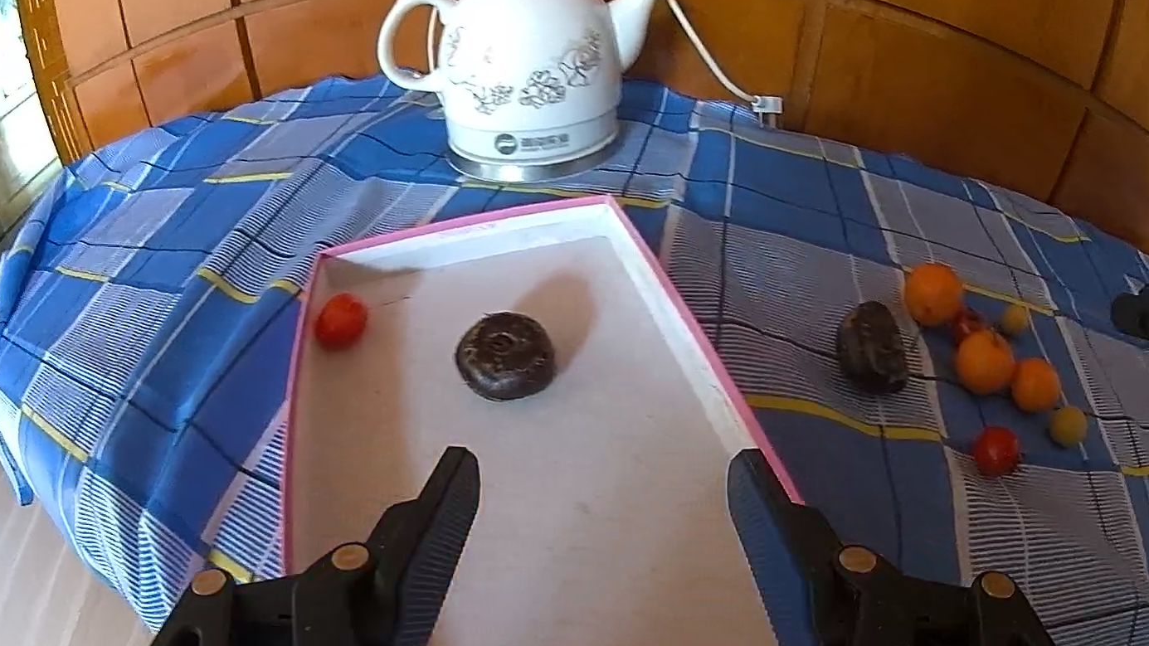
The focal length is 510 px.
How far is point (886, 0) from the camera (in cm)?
38.2
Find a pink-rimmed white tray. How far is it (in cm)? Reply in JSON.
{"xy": [673, 318], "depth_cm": 24.8}
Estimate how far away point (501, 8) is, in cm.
31.0
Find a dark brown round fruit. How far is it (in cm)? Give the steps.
Position in the image: (507, 355)
Edges: (456, 364), (553, 348)
Size in pixels = √((553 - 456)² + (364 - 348)²) = 98 px
True size ≈ 4.5 cm
Depth = focal length · true size / size in pixels = 510 · 4.5 / 98 = 23.4 cm
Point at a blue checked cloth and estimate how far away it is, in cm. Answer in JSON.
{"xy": [897, 533], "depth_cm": 18.4}
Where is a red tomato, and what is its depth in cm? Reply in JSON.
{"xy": [341, 319], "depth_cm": 24.6}
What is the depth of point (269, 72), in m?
0.57
